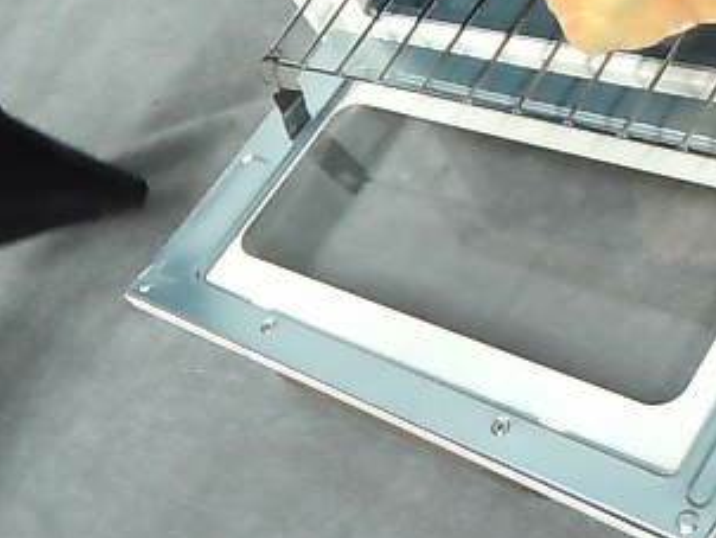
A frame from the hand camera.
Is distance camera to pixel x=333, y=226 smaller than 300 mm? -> No
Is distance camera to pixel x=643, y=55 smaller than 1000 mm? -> Yes
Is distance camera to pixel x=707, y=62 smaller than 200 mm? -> No
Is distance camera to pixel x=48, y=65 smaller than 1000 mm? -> Yes
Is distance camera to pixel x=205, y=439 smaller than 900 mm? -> Yes
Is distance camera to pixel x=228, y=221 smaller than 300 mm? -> No
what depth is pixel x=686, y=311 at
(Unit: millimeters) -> 396
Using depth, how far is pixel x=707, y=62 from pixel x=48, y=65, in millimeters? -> 453
